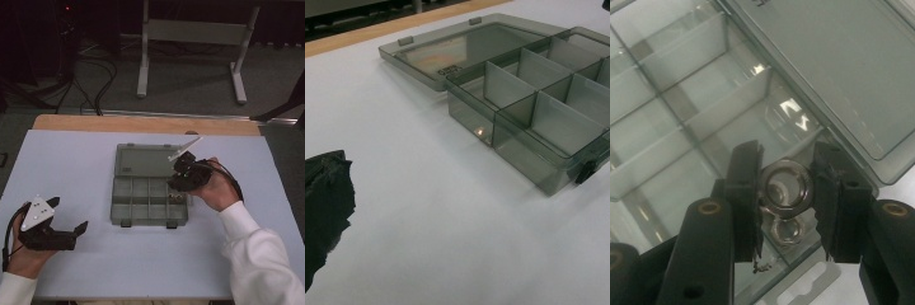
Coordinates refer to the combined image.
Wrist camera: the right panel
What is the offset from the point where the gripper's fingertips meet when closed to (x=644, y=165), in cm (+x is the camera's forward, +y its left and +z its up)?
(5.1, 7.7, -0.2)

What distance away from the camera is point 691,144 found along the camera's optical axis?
18.2cm

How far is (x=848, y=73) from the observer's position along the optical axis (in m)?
0.213

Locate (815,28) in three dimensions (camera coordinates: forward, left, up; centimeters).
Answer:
(22.1, -4.2, 9.9)

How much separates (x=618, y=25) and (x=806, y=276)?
0.197m

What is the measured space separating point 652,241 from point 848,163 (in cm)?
14.4

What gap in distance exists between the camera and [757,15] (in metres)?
0.222

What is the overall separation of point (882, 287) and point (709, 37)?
6.87 inches

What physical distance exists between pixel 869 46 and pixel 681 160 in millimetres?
170

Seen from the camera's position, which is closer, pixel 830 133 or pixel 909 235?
pixel 909 235

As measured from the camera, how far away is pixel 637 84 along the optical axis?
174 millimetres

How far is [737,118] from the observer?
0.198m

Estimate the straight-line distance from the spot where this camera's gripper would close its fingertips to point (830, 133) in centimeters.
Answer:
5.9

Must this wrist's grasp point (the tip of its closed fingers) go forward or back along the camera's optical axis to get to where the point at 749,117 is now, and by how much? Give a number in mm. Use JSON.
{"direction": "forward", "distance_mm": 86}

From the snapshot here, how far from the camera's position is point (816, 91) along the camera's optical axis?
208 millimetres

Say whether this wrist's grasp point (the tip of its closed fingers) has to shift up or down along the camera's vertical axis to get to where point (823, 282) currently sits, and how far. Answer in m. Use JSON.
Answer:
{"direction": "down", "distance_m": 0.062}

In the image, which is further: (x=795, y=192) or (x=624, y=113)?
(x=624, y=113)

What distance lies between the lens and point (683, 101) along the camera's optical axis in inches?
7.88

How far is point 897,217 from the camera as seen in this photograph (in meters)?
0.068

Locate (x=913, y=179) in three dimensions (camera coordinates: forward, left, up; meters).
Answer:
(0.196, -0.106, -0.019)

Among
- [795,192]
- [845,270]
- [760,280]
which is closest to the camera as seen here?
[795,192]

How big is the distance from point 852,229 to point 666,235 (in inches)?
5.43

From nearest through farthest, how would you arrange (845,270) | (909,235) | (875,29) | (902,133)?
(909,235) < (845,270) < (902,133) < (875,29)

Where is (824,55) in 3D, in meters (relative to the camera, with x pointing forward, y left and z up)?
(0.216, -0.048, 0.076)

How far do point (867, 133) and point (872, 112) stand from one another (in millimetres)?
18

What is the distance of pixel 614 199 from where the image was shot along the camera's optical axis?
173 mm

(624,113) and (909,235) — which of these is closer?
(909,235)
